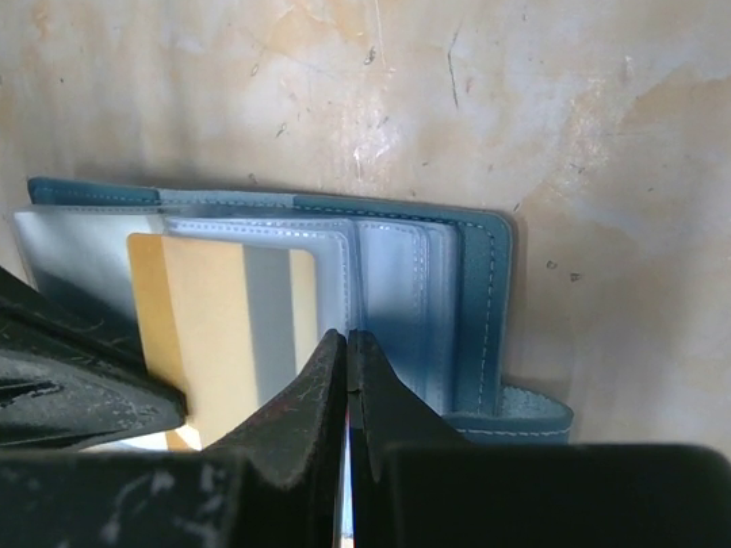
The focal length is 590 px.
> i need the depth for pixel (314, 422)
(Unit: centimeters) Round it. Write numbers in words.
nine centimetres
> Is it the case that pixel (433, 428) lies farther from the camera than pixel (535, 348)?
no
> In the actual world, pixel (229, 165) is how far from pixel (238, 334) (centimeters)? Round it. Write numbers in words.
five centimetres
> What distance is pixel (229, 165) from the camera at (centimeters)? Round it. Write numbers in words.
seventeen centimetres
